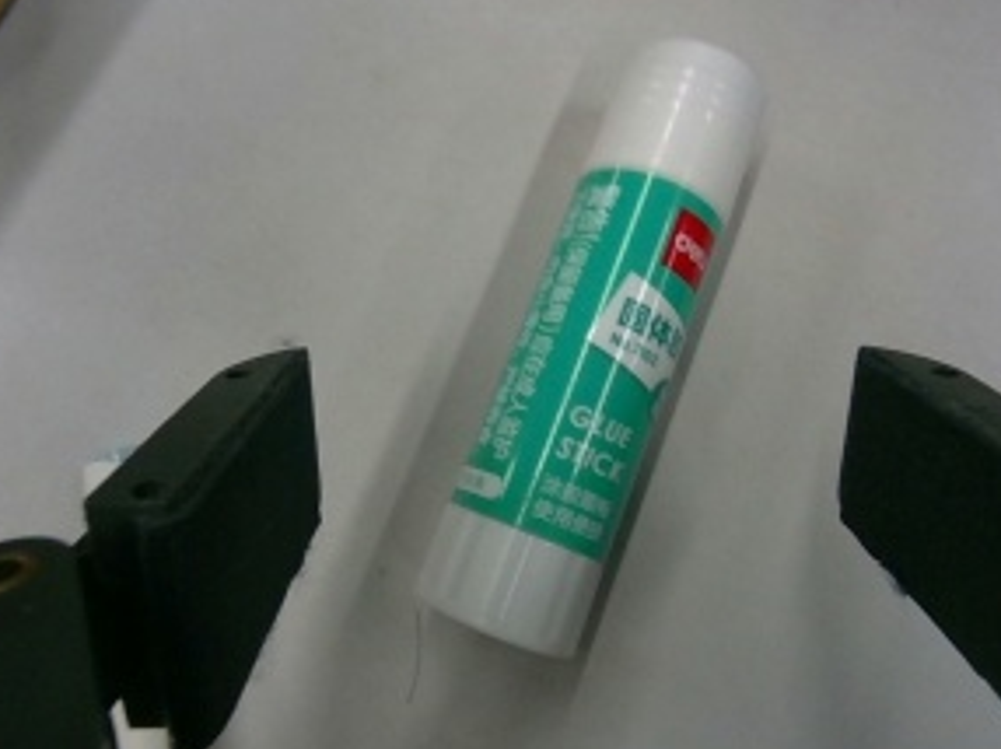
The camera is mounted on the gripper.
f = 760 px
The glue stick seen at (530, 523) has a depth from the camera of 0.10 metres.
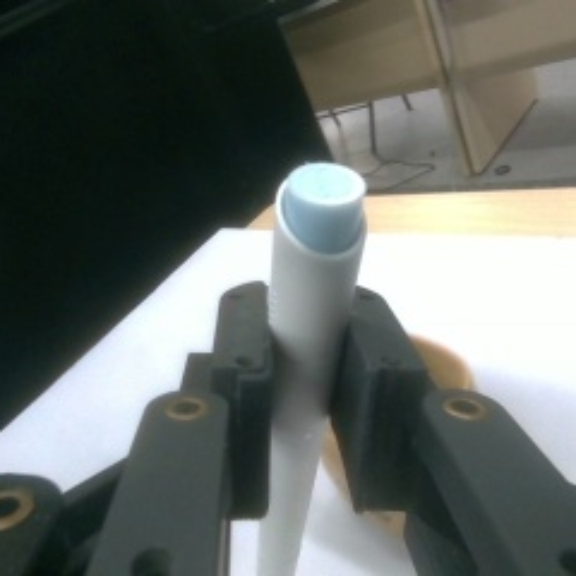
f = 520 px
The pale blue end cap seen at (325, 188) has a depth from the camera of 0.07 metres.
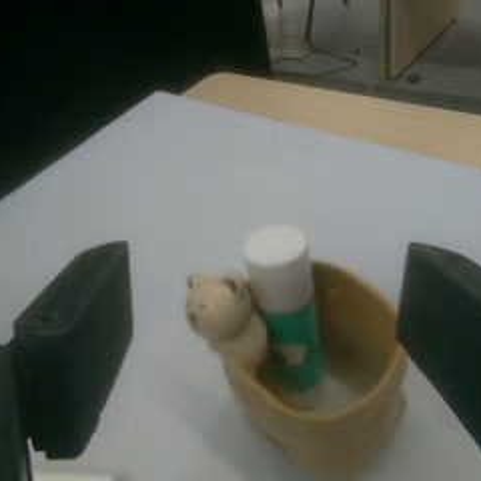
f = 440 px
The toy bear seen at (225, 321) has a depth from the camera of 0.17 metres.
